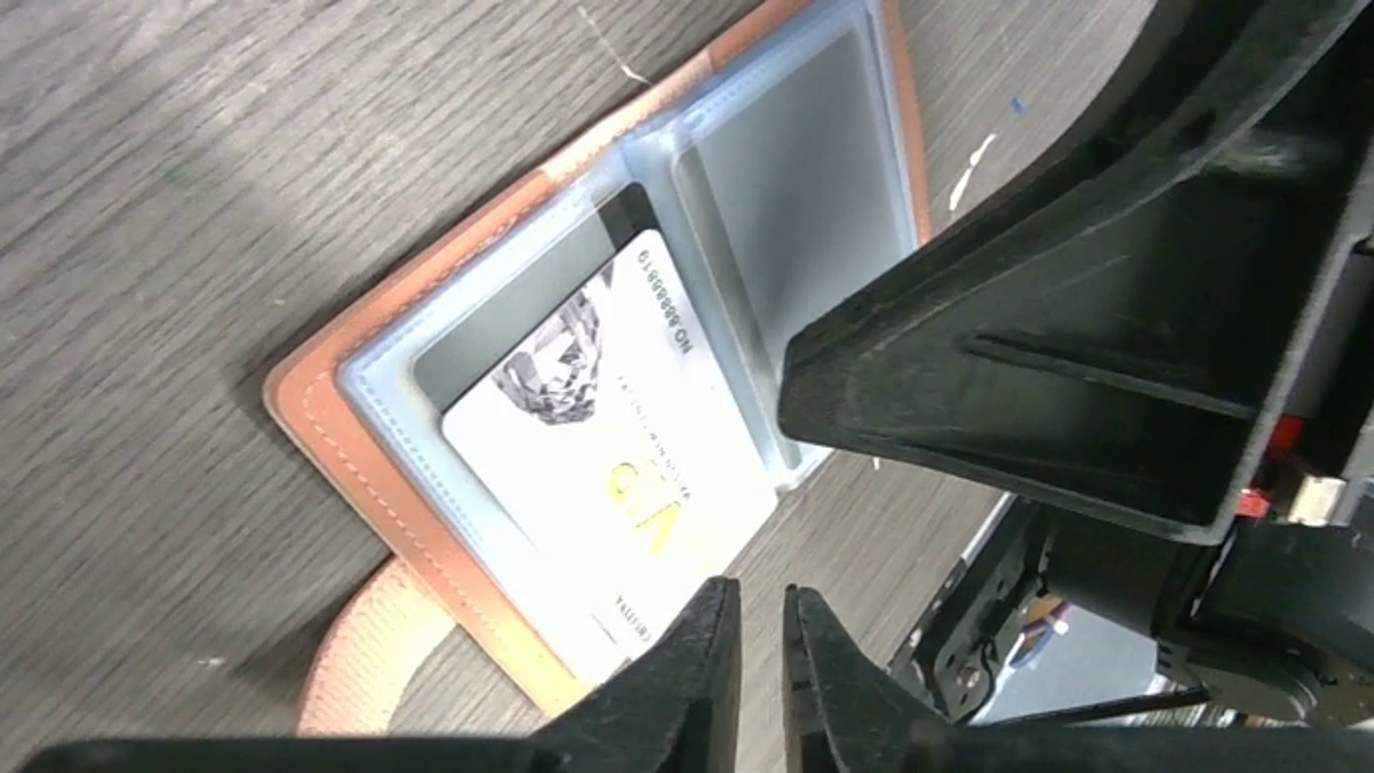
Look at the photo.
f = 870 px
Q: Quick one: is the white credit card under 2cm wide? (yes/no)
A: no
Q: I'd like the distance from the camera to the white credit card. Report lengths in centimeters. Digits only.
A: 16.7
